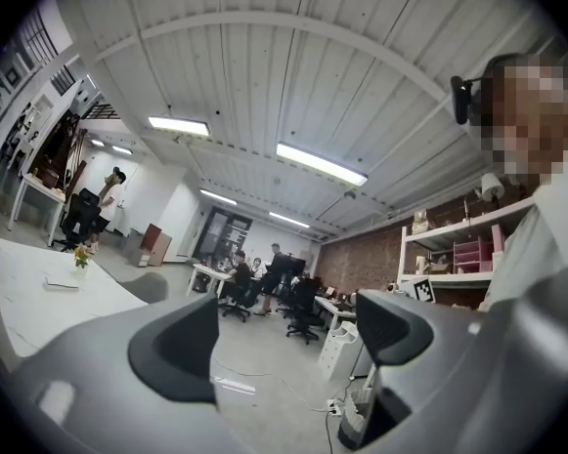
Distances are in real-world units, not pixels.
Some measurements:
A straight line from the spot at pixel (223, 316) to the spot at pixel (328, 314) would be 238cm long.
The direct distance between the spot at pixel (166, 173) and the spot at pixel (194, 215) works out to 177cm.
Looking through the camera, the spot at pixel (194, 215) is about 484cm away.
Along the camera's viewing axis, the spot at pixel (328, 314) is 318cm out.
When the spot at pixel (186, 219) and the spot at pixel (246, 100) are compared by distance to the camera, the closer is the spot at pixel (246, 100).
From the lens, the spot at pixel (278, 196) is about 392cm away.
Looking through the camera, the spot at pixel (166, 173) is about 348cm away.
